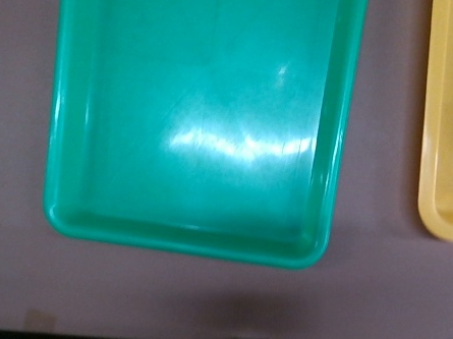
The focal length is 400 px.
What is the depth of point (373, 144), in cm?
36.1
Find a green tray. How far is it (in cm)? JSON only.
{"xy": [204, 92], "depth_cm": 35.6}
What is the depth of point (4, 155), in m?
0.362
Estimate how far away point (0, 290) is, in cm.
37.7
